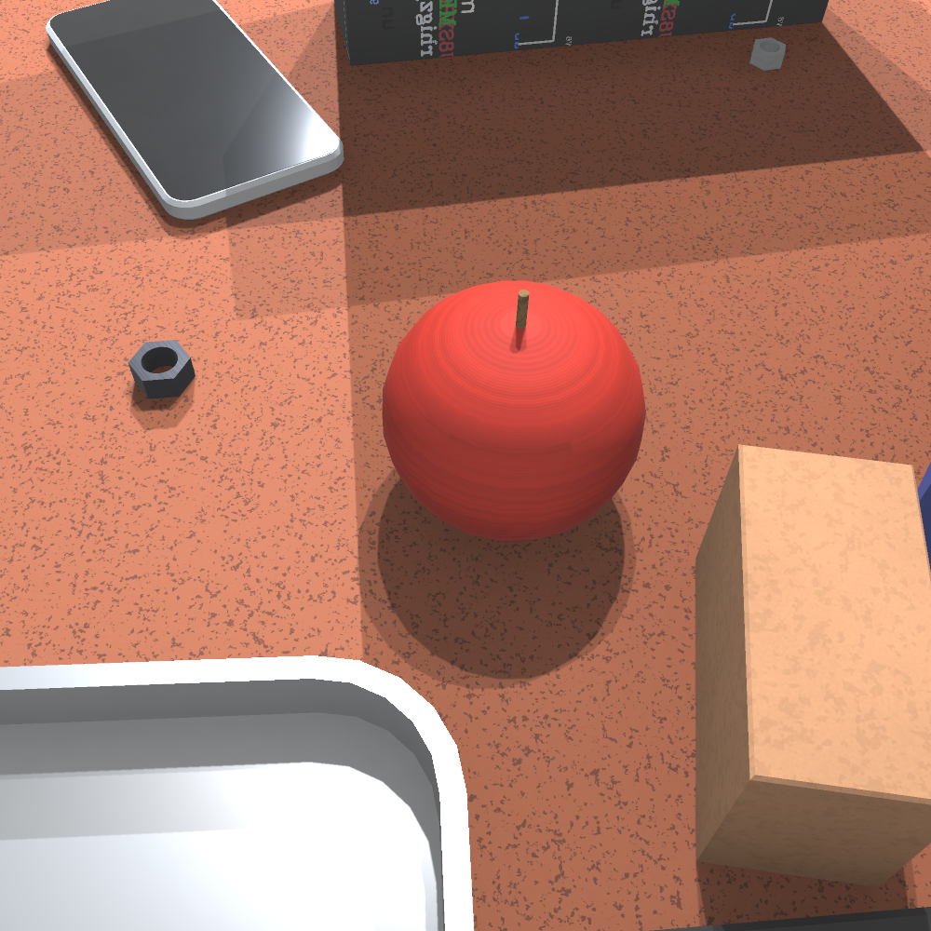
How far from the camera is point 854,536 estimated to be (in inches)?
8.94

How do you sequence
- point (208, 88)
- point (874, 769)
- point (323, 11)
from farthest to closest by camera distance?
point (323, 11) → point (208, 88) → point (874, 769)

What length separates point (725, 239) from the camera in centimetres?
36.6

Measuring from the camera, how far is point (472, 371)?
243 mm

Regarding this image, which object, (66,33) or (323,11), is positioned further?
(323,11)

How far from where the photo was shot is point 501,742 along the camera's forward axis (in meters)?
0.250

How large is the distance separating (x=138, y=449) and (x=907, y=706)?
0.214m

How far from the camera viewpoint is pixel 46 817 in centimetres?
23.4

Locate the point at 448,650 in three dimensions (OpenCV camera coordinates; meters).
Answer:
(-0.004, 0.047, 0.265)

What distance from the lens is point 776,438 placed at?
311mm

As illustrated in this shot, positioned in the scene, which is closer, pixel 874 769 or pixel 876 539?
pixel 874 769

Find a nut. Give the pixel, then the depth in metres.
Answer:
[159, 358], 0.319 metres

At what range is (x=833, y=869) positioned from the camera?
0.226 metres

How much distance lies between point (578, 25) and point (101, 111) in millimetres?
196

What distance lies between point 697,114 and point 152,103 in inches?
8.34

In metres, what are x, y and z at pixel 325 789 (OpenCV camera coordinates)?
(-0.032, 0.075, 0.239)

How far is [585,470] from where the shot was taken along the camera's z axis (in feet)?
0.810
